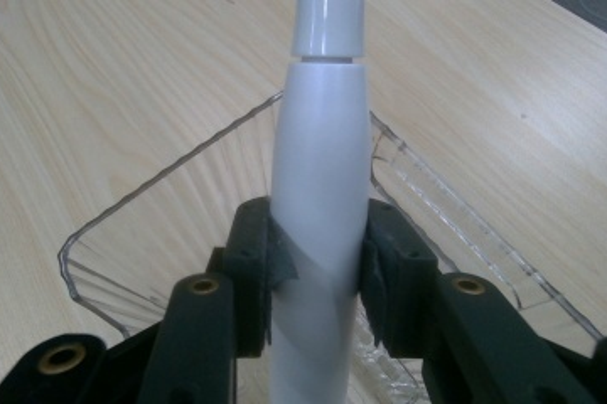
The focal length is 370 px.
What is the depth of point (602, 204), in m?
0.212
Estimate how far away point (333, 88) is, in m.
0.080
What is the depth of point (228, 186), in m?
0.221
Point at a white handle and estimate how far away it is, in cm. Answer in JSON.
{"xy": [319, 187], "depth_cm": 8.3}
